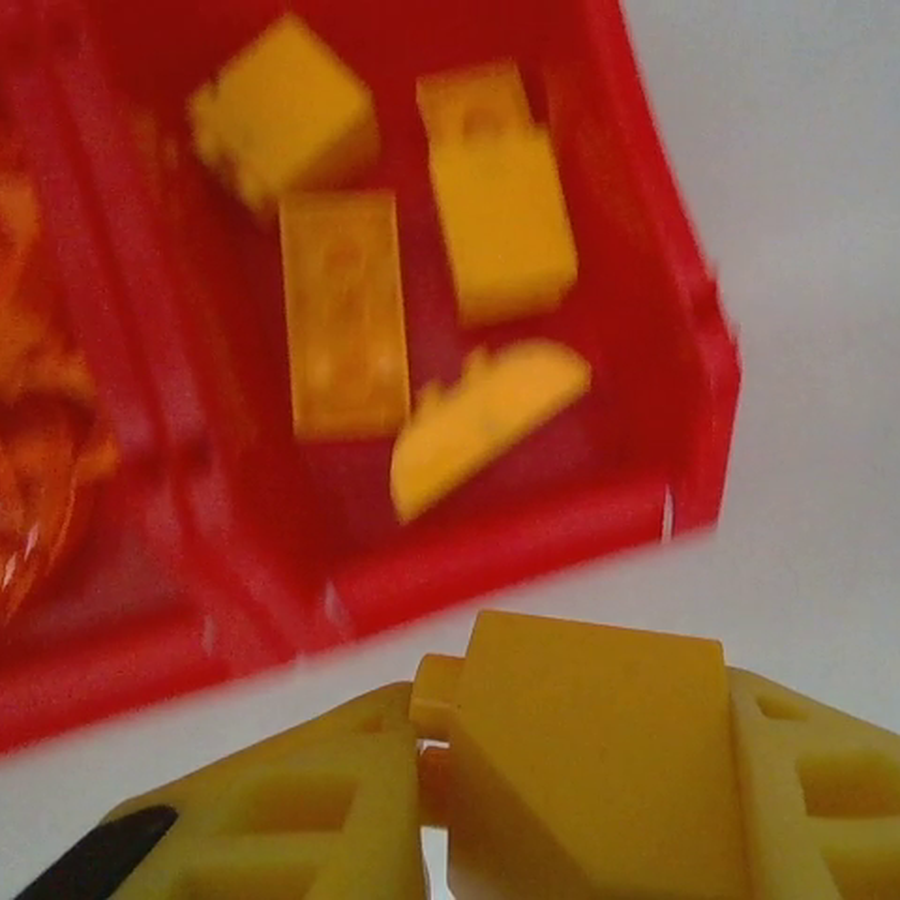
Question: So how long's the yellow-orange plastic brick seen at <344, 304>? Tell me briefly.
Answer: Approximately 68 millimetres.

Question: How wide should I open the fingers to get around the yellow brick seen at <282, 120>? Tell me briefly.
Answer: 45 millimetres

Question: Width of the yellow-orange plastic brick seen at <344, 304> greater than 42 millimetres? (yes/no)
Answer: No

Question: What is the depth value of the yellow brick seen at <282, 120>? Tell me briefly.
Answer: That's 195 millimetres.

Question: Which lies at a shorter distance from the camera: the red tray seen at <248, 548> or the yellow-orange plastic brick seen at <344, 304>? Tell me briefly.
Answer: That's the red tray.

